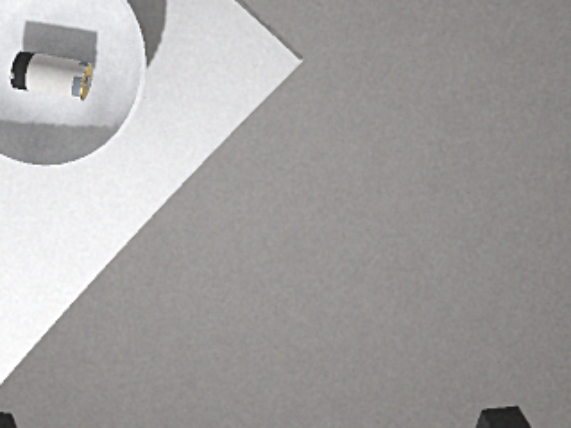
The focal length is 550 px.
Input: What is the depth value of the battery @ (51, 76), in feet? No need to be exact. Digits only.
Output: 1
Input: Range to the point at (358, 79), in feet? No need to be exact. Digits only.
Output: 4
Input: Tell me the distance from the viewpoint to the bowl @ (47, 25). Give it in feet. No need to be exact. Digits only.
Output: 1
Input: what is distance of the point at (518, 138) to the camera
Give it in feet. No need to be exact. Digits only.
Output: 4
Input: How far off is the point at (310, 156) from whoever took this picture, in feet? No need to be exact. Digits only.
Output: 4
